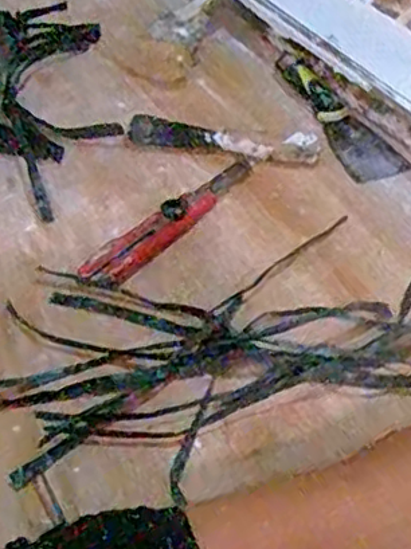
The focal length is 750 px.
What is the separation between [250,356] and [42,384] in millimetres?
137

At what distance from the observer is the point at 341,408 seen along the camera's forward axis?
1.615 ft

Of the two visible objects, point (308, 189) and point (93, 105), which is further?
point (93, 105)

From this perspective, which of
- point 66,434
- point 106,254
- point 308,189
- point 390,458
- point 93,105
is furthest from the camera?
point 93,105

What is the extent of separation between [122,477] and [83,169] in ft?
0.939

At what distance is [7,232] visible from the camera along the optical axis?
0.574 metres

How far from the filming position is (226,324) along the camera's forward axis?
519mm

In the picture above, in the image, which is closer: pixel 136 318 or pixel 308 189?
pixel 136 318

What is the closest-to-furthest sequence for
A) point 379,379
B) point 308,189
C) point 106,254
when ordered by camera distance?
1. point 379,379
2. point 106,254
3. point 308,189

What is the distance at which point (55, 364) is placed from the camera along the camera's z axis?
0.498 m

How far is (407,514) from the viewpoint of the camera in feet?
1.331

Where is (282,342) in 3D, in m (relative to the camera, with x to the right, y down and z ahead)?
(0.052, 0.045, 0.509)

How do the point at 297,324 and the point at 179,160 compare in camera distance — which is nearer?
the point at 297,324

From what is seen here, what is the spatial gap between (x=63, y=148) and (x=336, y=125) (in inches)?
10.00

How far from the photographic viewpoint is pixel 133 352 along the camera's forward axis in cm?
50.7

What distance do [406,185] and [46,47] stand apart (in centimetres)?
38.7

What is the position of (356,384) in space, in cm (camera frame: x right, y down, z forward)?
(9.9, 7.2, 50.2)

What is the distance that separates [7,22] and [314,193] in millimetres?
398

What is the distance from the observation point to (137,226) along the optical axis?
22.95 inches

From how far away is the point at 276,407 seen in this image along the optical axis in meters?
0.485

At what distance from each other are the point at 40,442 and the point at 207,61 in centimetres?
44.8

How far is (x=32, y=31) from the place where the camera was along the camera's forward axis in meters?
0.775

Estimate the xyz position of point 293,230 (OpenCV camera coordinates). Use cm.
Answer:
(7.0, -3.6, 60.0)
